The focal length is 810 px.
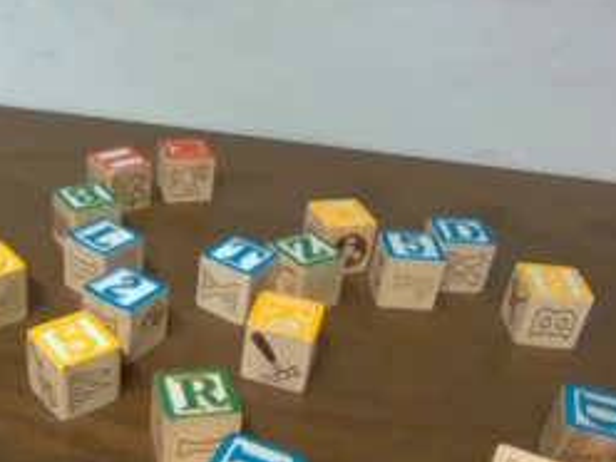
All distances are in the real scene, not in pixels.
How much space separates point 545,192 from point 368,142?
0.12m

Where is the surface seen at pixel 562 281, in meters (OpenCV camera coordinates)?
(0.122, 0.027, 0.428)

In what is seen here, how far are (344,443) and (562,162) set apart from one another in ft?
1.17

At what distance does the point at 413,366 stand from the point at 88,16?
35.2 cm

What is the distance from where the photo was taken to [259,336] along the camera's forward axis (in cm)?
35.4

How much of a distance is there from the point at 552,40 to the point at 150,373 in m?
0.37

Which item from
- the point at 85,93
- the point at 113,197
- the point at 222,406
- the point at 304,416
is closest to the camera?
the point at 222,406

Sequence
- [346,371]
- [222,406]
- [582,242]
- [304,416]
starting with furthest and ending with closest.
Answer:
[582,242]
[346,371]
[304,416]
[222,406]

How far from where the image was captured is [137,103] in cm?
60.8

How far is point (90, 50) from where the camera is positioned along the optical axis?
1.935 feet

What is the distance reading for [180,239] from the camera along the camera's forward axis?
0.47 metres

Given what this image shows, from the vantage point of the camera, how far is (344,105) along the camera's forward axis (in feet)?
2.00

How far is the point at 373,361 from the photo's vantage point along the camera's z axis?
0.40 metres

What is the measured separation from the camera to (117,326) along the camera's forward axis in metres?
0.35

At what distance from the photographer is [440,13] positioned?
0.58 meters

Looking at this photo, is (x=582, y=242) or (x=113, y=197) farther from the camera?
(x=582, y=242)

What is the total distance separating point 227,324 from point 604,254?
0.830ft

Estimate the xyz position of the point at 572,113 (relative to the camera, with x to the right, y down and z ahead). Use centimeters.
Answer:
(17.6, -7.9, 61.0)

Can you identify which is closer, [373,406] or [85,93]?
[373,406]

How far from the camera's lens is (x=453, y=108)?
0.61 meters

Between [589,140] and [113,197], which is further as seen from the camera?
[589,140]

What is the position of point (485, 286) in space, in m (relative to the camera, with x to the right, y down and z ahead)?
(0.095, 0.032, 0.475)

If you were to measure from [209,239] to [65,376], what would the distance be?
0.579 ft
